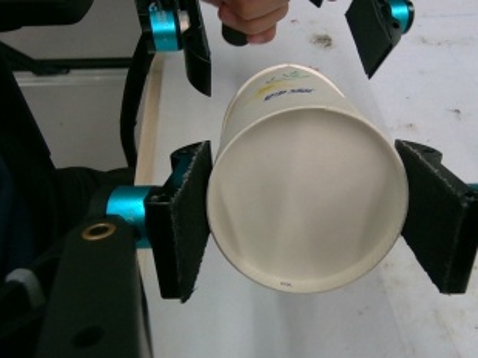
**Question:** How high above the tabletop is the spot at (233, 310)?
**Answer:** 0.0 centimeters

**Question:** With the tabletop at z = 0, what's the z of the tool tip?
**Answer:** 9.7 centimeters

